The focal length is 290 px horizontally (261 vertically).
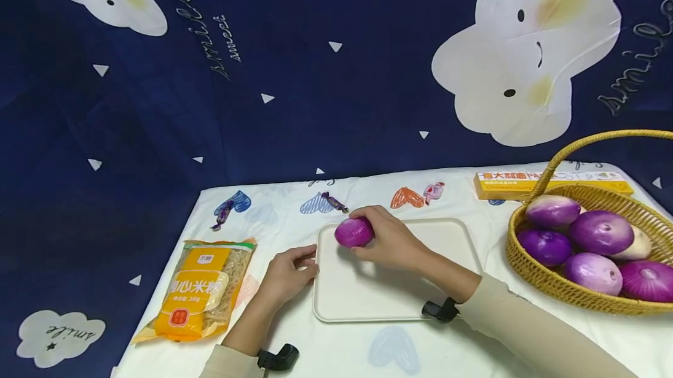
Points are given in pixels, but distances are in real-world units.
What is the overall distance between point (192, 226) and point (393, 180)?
48.6cm

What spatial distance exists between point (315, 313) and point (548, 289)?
38.2 centimetres

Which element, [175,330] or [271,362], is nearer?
[271,362]

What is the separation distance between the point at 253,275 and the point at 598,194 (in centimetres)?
66.9

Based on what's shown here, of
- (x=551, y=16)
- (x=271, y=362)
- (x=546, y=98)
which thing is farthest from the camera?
(x=546, y=98)

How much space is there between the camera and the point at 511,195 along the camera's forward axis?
610mm

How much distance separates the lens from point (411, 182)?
694mm

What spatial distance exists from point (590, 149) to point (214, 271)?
91.4 centimetres

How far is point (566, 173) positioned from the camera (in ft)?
2.013

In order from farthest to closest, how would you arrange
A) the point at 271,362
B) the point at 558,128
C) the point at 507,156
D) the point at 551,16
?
the point at 507,156
the point at 558,128
the point at 551,16
the point at 271,362

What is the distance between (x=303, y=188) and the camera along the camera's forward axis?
0.715 m

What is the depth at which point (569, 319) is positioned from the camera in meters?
0.441

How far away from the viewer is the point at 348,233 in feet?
1.615

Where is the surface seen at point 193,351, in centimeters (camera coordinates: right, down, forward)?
(-22.7, 28.8, 45.5)

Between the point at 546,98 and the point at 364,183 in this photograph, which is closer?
the point at 546,98

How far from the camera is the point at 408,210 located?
0.620 meters

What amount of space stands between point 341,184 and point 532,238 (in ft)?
1.336

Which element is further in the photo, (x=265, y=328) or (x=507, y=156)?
(x=507, y=156)

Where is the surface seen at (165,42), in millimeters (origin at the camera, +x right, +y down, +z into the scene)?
(-281, -267, 481)

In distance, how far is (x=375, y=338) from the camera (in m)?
0.448

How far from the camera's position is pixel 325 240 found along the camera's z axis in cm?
58.3

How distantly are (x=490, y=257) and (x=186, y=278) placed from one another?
55.1 cm

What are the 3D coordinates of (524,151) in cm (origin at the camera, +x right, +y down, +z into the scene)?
(43.5, -9.5, 66.5)
